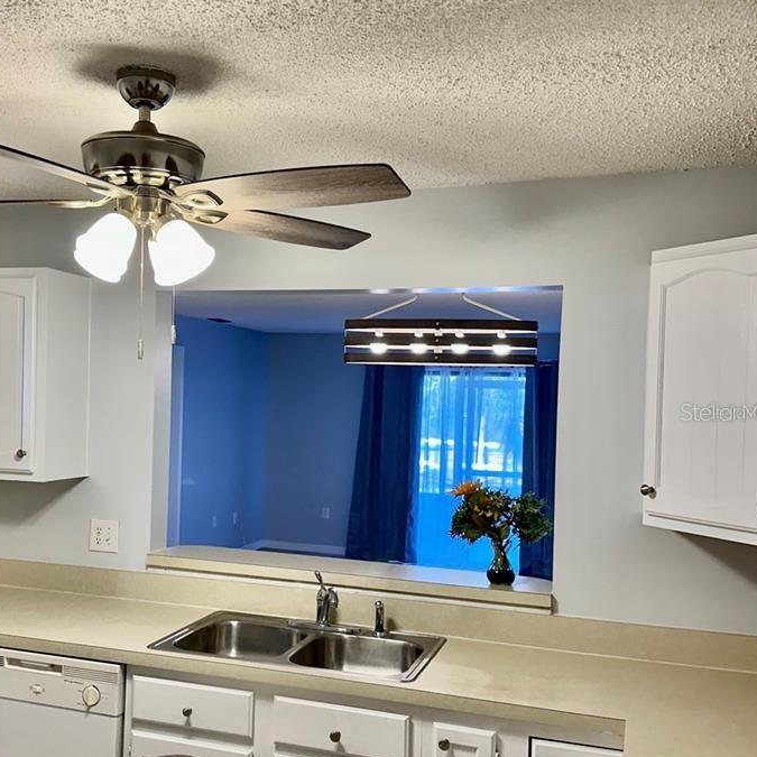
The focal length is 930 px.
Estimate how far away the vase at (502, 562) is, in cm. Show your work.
Edges: (500, 536), (500, 587)
Real span ≈ 16.9 cm
Span in pixels = 587 − 536 = 51 px
Distance = focal length × real span ÷ span in pixels = 930 × 16.9 ÷ 51 = 308.2 cm
